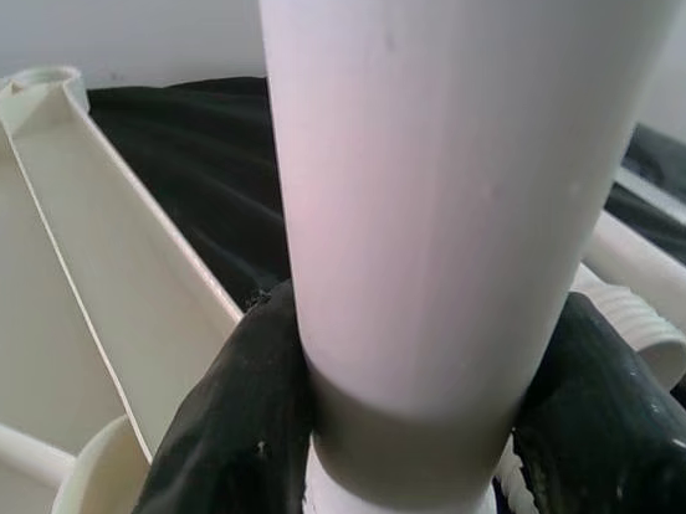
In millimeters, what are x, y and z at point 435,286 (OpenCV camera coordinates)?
(10, 3, 53)

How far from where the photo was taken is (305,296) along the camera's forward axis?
6.3 cm

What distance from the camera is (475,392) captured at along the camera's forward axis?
0.06 meters

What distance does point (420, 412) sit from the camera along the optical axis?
0.06m

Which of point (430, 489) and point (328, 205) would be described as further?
point (430, 489)

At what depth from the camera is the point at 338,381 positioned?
65 mm

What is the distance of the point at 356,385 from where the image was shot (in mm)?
63

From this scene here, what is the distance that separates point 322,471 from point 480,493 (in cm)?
2.6

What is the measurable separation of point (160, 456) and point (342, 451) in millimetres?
26

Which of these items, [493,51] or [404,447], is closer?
[493,51]

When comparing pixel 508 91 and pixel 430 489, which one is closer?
pixel 508 91

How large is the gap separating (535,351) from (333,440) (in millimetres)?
32

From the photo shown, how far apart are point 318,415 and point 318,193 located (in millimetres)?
35

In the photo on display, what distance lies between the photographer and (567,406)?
0.06 metres

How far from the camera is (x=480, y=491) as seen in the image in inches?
3.19

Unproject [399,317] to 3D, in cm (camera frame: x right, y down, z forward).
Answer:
(0.6, 0.7, 5.5)

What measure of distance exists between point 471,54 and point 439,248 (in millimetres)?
19

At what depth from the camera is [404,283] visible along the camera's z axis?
5.3cm

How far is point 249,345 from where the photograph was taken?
0.223 feet

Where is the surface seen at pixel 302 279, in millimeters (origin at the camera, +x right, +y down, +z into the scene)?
(-5, 3, 63)
